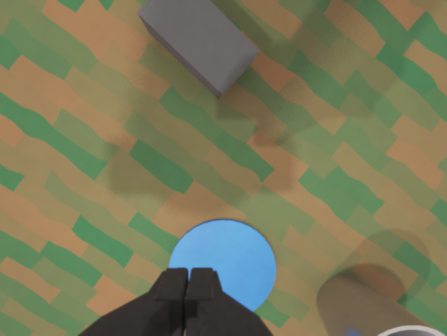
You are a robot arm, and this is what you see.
Question: In this photo, does the block at pixel 201,40 lie less than 0.1 m from the point the shot was taken from? Return a boolean.
Answer: False

Question: Camera distance of the cup at pixel 365,311? Answer in meters.
Answer: 0.195 m

Question: What's the camera's distance to the coaster at pixel 230,257? Answer in meters.
Answer: 0.240 m

Question: Along the viewing direction, how far away is the surface at 94,82? Answer in meters.
Answer: 0.215 m

Question: Camera distance of the surface at 439,241? Answer in meters.
Answer: 0.255 m

Question: Compared with the surface at 10,167, is the surface at 441,266 farther from the camera? Return a boolean.
Answer: True

Question: From where this photo was taken, how far away is the surface at 82,215? Answer in meters.
Answer: 0.230 m

Question: Estimate depth: the surface at 364,286. Answer in meters.
Answer: 0.227 m

